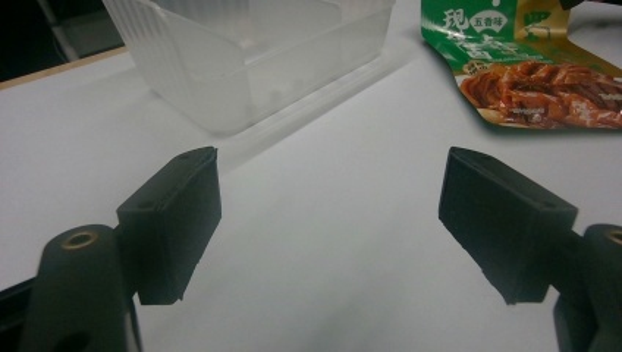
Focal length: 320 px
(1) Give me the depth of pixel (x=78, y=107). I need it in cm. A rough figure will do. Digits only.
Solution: 28
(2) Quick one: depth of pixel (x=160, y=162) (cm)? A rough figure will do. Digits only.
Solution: 23
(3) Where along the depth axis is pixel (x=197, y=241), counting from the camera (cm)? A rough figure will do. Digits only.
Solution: 9
